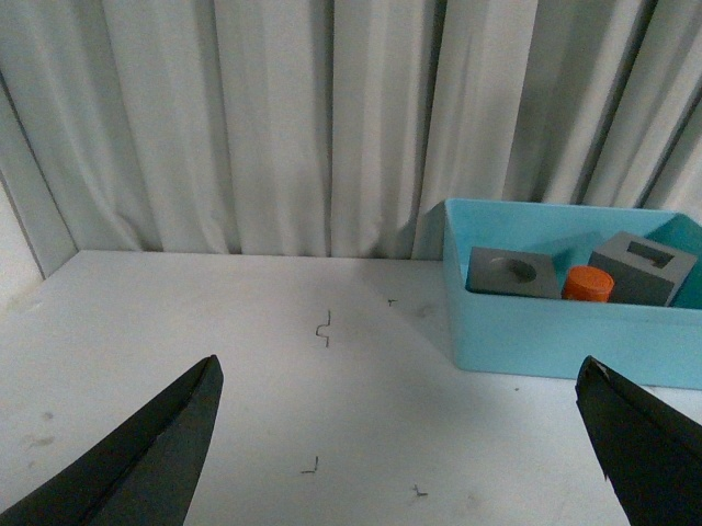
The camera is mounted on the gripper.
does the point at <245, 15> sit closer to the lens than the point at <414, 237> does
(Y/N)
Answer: Y
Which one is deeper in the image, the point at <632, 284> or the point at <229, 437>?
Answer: the point at <632, 284>
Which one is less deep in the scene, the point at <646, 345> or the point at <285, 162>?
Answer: the point at <646, 345>
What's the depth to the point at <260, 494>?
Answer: around 35.0 cm
